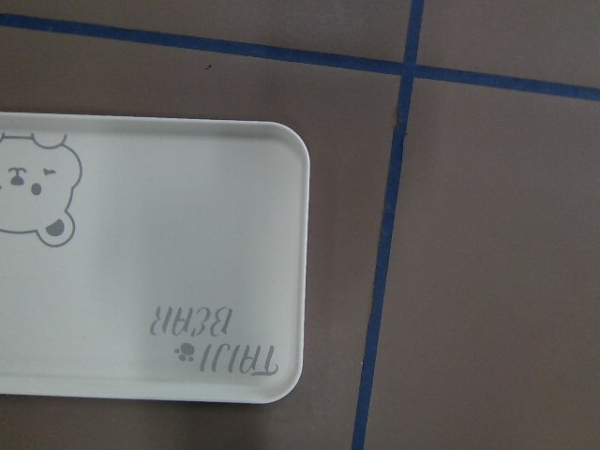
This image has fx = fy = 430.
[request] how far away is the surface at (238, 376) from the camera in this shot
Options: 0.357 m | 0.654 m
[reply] 0.357 m
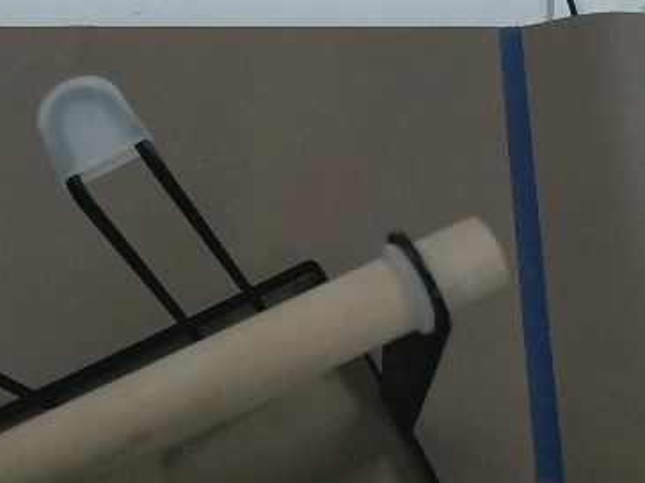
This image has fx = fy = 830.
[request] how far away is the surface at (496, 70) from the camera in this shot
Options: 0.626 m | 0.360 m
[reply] 0.360 m
